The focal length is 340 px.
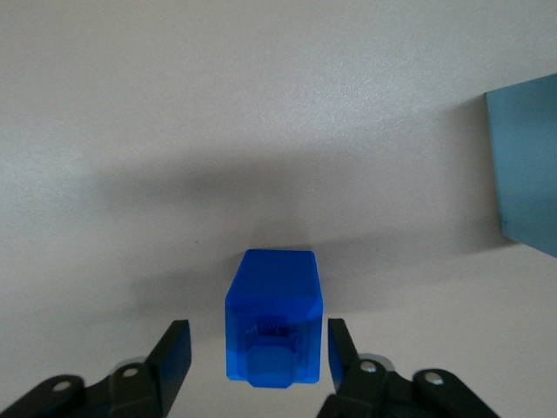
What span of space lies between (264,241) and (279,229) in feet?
0.044

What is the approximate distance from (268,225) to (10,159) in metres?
0.174

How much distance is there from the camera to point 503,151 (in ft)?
0.625

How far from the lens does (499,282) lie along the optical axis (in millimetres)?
223

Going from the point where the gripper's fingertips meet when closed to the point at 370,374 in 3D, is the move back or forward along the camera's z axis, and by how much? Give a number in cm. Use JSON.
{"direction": "back", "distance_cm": 5.7}

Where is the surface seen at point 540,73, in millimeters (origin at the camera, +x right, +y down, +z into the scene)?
(154, -81, 197)

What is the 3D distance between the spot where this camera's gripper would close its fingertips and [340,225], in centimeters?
9.1

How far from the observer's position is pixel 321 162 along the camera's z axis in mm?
211

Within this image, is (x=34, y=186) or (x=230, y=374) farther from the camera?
(x=34, y=186)

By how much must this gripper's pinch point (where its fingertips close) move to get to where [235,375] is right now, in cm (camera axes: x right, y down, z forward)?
(-1.2, 2.5, 0.3)

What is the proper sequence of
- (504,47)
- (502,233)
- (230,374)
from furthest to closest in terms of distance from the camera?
(502,233) > (504,47) > (230,374)

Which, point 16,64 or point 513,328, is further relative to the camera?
point 513,328

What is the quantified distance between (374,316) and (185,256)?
135 mm

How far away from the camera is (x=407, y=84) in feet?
0.659

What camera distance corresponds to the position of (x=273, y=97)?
0.205 m

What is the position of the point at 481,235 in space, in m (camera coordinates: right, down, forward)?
(0.130, 0.017, 0.217)

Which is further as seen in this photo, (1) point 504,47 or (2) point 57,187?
(2) point 57,187

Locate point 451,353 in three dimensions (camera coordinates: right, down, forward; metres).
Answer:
(0.119, 0.102, 0.234)

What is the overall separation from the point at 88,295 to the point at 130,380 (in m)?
0.163

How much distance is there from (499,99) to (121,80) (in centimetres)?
22.2

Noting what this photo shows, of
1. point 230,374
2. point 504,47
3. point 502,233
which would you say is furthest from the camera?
point 502,233

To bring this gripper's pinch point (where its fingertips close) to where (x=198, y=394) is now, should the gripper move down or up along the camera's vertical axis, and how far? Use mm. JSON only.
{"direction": "down", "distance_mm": 84}

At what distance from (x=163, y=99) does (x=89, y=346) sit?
183 millimetres

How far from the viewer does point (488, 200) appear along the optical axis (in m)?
0.213

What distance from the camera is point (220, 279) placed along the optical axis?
22.8 cm

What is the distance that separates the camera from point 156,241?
8.84 inches

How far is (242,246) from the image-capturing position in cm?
22.3
